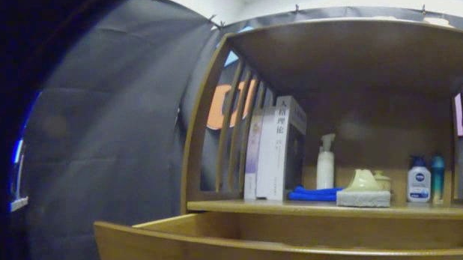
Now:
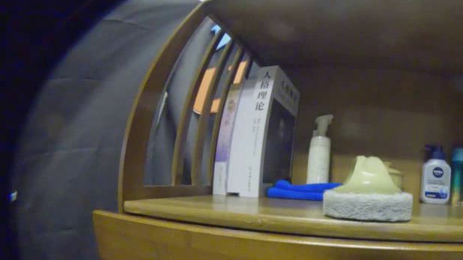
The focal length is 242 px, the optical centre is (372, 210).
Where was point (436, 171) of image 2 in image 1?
[418, 176]
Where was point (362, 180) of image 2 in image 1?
[359, 184]
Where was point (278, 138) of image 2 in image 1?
[293, 154]
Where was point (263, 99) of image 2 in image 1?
[282, 124]
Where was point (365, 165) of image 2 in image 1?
[361, 175]
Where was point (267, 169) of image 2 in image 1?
[288, 179]
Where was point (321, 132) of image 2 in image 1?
[326, 148]
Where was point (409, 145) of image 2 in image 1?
[396, 156]
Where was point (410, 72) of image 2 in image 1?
[396, 94]
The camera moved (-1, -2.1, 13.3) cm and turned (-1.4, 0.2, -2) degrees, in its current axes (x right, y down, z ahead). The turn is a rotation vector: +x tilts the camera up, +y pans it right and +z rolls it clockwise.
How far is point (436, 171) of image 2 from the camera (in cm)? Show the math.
In image 1: (418, 176)
Lens distortion: too large to triangulate
Depth ≈ 47.9 cm
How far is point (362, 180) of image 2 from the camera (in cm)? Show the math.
In image 1: (359, 184)
Lens distortion: too large to triangulate
Depth ≈ 17.9 cm
